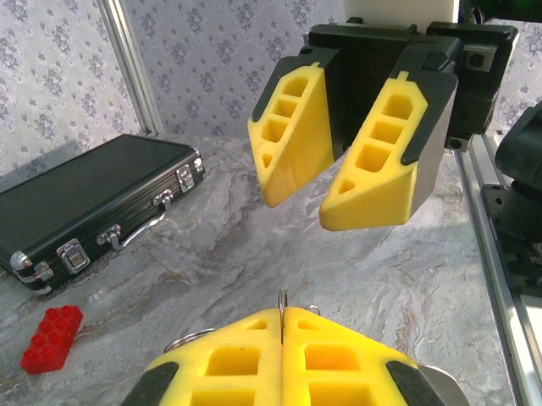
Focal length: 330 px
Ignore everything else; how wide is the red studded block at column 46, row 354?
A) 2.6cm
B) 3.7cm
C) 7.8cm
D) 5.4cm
B) 3.7cm
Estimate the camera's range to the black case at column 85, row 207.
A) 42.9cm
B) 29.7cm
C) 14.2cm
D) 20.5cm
A) 42.9cm
